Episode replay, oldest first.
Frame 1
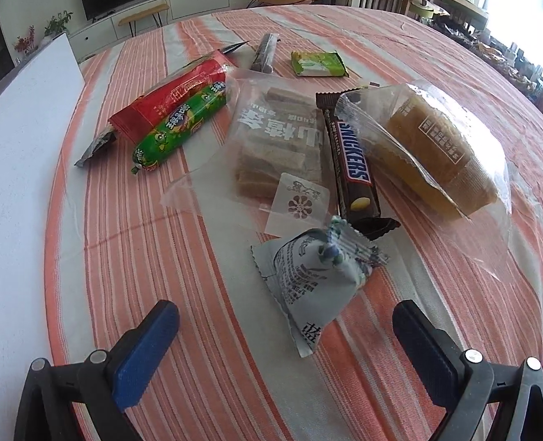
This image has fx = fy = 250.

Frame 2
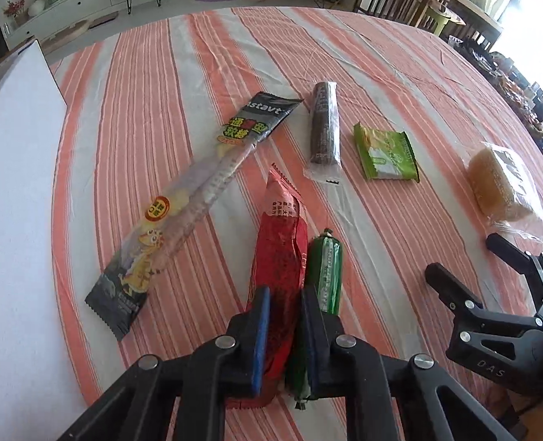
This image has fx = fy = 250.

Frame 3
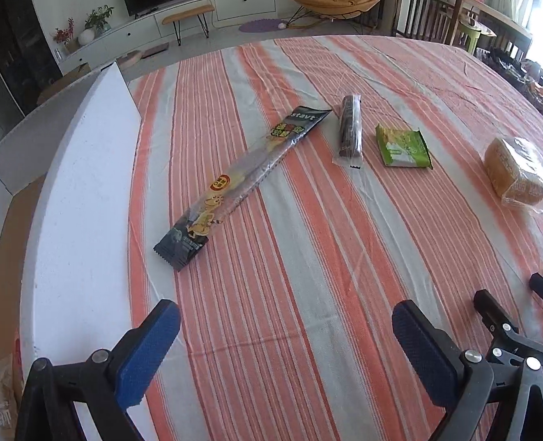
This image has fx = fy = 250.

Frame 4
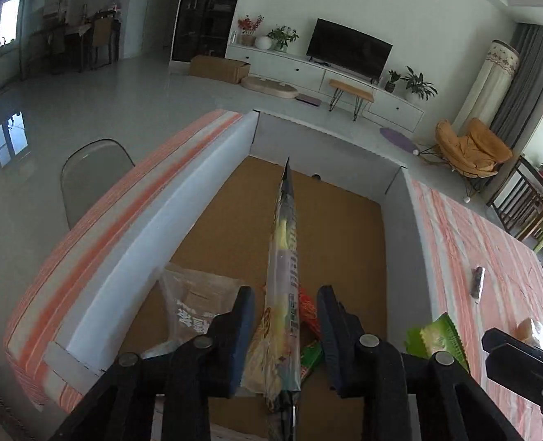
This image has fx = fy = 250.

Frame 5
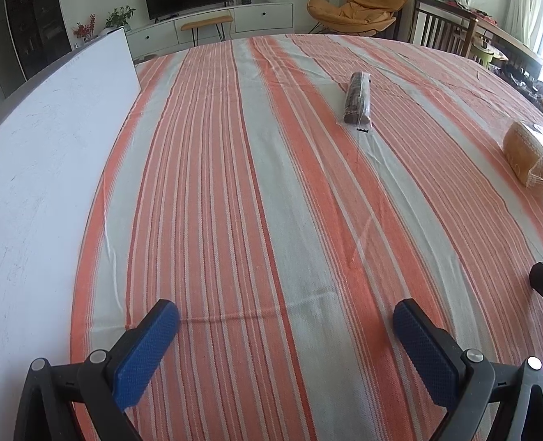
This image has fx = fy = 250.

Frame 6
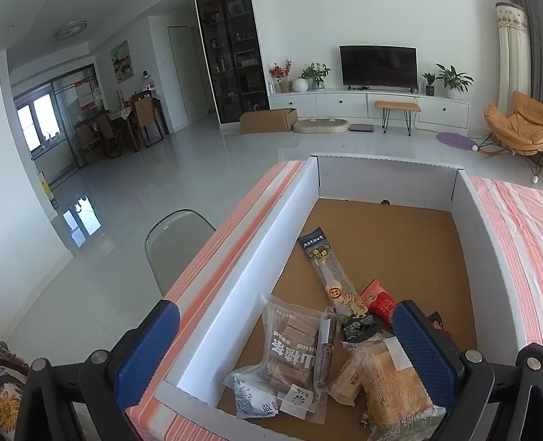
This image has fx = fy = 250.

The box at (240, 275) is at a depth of 0.26 meters.
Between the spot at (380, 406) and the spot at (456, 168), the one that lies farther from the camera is the spot at (456, 168).
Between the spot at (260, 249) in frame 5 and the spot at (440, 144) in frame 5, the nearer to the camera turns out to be the spot at (260, 249) in frame 5.
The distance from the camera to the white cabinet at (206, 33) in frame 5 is 1.95 meters.
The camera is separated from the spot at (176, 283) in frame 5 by 0.12 meters.
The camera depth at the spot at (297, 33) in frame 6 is 2.40 meters.
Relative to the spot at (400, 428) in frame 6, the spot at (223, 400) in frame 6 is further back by 0.10 meters.
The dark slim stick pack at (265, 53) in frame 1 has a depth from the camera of 0.23 meters.
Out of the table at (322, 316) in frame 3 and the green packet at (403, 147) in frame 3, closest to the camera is the table.
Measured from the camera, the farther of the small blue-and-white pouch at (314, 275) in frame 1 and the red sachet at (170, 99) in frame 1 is the red sachet.
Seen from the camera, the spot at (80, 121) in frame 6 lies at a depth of 3.64 meters.
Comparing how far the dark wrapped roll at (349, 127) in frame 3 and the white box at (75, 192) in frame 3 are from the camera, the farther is the dark wrapped roll.
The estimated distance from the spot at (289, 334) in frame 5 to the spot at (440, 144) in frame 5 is 0.20 meters.
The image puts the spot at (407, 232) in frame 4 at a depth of 0.33 meters.
